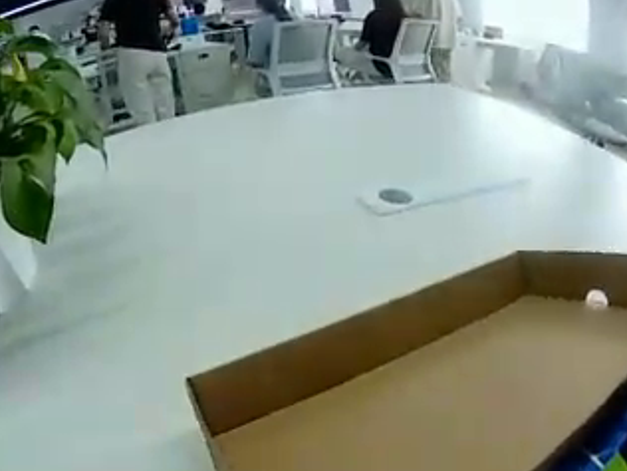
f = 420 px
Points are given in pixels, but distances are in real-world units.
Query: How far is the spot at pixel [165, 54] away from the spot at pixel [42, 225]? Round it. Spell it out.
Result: two hundred forty-six centimetres
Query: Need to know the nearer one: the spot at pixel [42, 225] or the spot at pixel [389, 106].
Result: the spot at pixel [42, 225]
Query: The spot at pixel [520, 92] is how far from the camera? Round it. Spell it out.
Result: three hundred seventy-seven centimetres
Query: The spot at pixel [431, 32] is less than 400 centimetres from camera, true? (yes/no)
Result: yes
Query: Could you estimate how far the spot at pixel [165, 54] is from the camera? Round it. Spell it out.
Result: two hundred thirty-five centimetres
